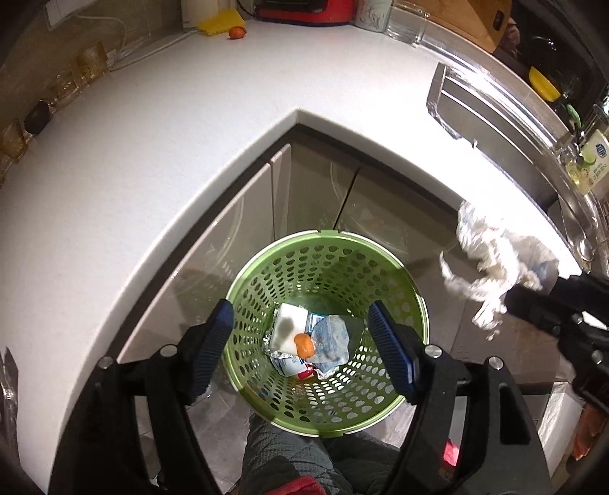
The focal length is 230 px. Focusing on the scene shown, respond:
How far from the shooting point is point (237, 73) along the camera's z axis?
8.54 inches

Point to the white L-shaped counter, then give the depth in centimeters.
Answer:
(152, 160), 15.3 centimeters

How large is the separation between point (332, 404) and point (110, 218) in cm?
36.3

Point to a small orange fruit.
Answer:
[236, 33]

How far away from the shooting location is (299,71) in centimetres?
22.3

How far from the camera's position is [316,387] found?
1.318 feet

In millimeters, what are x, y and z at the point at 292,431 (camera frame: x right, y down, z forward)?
(-9, 208, 205)

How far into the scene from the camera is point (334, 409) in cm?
27.6

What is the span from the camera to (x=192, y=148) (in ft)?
0.52

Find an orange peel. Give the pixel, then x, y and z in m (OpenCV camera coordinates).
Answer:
(304, 344), at (0.008, 0.191, 0.431)

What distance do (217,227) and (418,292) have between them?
0.851ft

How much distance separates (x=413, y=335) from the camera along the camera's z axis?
83 mm

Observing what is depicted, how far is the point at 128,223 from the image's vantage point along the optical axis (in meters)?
0.13

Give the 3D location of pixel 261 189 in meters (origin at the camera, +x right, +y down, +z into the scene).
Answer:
(-0.042, -0.062, 0.242)

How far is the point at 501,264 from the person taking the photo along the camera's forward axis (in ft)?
0.28

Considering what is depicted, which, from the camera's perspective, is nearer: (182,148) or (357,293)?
(182,148)

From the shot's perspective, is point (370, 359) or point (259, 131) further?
point (370, 359)

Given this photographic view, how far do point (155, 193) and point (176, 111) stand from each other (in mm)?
108

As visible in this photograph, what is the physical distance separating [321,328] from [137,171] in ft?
1.32

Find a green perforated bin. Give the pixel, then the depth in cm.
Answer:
(380, 274), 33.2 cm

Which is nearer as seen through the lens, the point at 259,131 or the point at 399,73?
the point at 259,131
